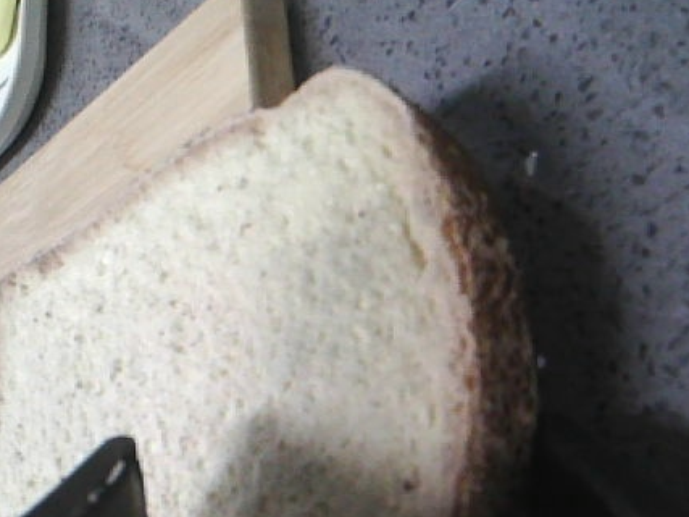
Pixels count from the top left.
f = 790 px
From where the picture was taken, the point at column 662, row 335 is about 12 centimetres away.
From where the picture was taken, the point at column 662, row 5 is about 14 centimetres away.
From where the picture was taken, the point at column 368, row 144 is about 13 centimetres away.
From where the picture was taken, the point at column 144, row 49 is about 27 centimetres away.
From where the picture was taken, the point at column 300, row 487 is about 12 centimetres away.
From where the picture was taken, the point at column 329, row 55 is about 20 centimetres away.
